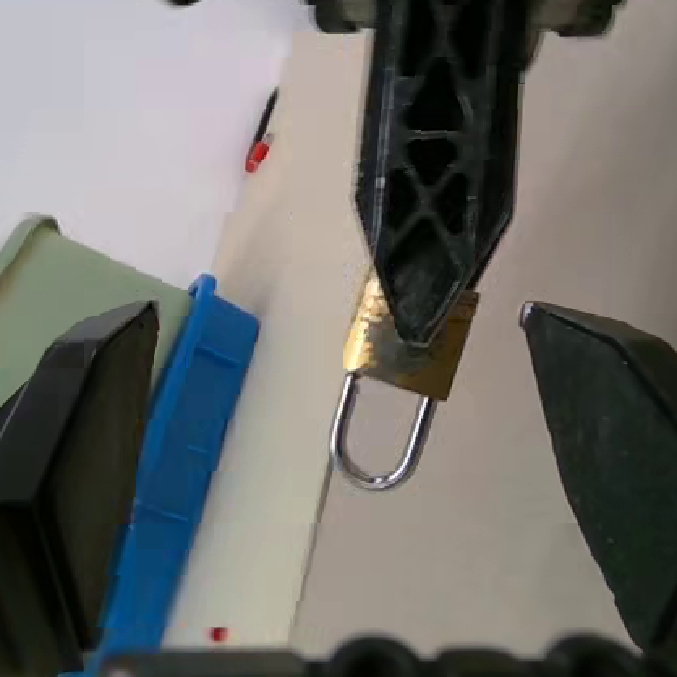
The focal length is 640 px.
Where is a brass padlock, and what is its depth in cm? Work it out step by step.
Location: (376, 353)
Edges: (343, 366), (445, 398)
Size in pixels = √((445 - 343)² + (398 - 366)²) = 107 px
True size ≈ 2.0 cm
Distance = focal length × true size / size in pixels = 640 × 2.0 / 107 = 12.0 cm
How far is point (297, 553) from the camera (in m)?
0.30
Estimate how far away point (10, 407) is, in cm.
7.1
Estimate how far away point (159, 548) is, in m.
0.40
